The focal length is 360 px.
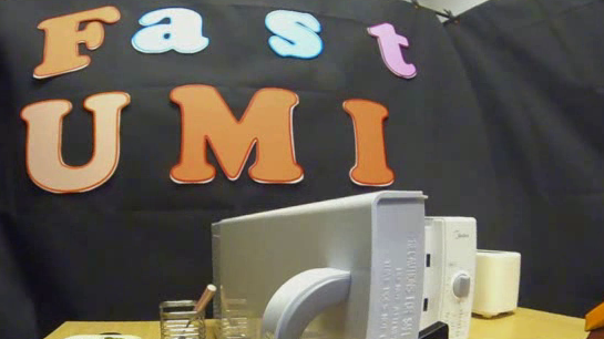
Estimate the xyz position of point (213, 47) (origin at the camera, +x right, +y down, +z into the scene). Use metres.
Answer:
(-0.240, -0.441, 1.026)

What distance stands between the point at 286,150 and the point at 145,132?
1.277 ft

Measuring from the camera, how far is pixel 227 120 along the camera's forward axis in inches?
38.00

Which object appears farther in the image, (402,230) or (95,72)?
(95,72)

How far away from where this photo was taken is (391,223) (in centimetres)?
14.4

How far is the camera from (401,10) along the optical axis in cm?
134.2

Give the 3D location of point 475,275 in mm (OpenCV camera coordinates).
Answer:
(451, 255, 776)

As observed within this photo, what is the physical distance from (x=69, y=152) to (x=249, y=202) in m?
0.520

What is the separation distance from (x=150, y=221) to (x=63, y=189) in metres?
0.262

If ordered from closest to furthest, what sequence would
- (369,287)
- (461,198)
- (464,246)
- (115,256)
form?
(369,287)
(464,246)
(115,256)
(461,198)

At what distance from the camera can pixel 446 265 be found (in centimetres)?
53.4

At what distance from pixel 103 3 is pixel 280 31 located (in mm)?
609

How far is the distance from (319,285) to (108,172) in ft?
2.816

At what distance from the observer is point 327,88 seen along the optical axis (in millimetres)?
1097

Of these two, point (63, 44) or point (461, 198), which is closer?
point (63, 44)

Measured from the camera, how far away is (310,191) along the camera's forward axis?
998mm

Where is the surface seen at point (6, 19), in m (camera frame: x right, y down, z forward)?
(-0.932, -0.704, 0.834)

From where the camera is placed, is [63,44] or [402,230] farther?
[63,44]

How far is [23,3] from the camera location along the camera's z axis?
2.894ft

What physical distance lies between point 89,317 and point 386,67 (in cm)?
131.9

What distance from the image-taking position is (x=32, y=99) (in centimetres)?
79.7

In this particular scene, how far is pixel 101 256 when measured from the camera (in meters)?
0.794

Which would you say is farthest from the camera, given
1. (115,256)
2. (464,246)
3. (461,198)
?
(461,198)
